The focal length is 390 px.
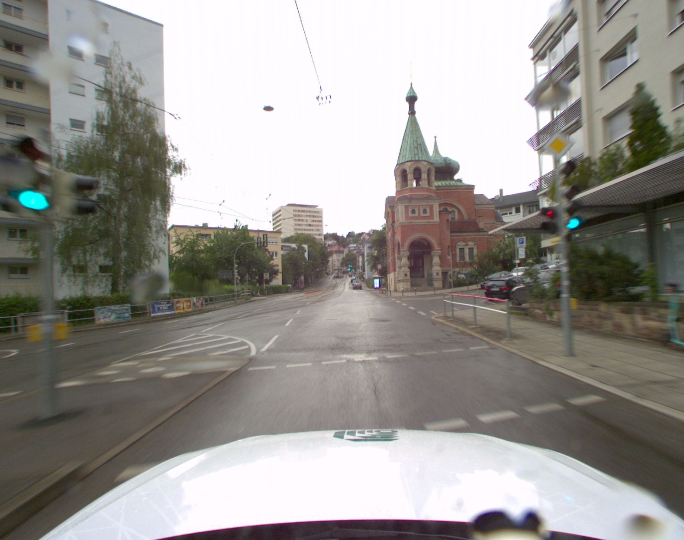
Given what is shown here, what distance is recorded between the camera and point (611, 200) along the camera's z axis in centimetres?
1128

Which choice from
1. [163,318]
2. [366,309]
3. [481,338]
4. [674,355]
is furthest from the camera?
[163,318]

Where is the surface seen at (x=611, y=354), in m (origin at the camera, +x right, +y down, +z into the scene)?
(4.81, 1.49, 6.75)

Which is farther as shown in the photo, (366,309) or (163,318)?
(163,318)

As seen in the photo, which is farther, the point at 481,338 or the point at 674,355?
the point at 481,338

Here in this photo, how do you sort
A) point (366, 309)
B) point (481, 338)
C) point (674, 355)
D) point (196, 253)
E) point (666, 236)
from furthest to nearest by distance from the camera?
point (196, 253)
point (366, 309)
point (666, 236)
point (481, 338)
point (674, 355)

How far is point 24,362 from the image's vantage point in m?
9.61

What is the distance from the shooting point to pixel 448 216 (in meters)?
47.3

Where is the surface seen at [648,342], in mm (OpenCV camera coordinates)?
(6112, 1426, 7512)

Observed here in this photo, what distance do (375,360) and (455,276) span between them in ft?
129

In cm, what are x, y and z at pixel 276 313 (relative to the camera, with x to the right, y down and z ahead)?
(-335, 224, 2066)

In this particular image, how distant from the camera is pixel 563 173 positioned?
718cm

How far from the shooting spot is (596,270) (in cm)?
920

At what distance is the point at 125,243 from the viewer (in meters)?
26.6

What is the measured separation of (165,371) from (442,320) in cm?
999

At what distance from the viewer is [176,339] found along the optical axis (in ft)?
40.0

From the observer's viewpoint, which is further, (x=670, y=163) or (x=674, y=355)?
(x=670, y=163)

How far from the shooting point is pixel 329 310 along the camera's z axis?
68.8 ft

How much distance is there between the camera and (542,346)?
814 cm

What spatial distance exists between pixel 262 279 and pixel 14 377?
57.8m

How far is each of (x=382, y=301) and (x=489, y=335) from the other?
1688 cm

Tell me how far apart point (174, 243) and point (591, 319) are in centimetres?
7071

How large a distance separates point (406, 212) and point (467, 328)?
3480 centimetres
